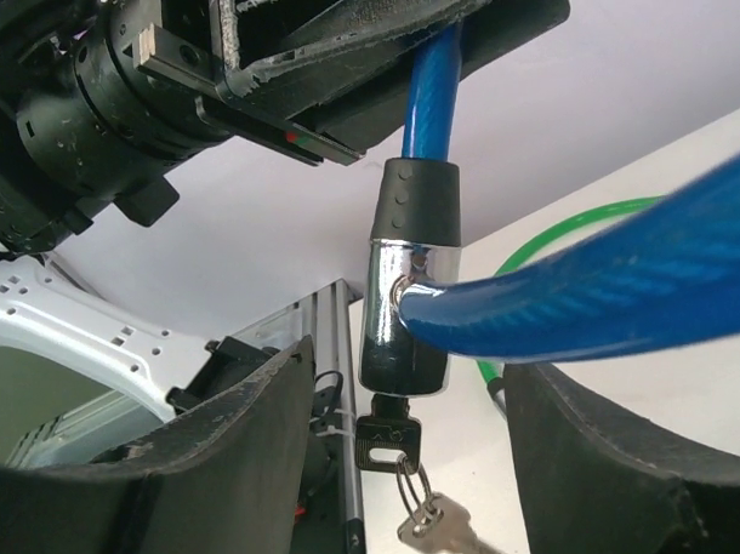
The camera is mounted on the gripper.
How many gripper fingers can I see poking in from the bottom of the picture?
Two
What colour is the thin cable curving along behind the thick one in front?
Bright green
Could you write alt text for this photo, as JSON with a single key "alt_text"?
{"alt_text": "A cable lock with a shiny metal barrel hangs from black robotic equipment, with keys dangling below it between two dark gripper fingers."}
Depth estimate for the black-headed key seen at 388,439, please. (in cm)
12.5cm
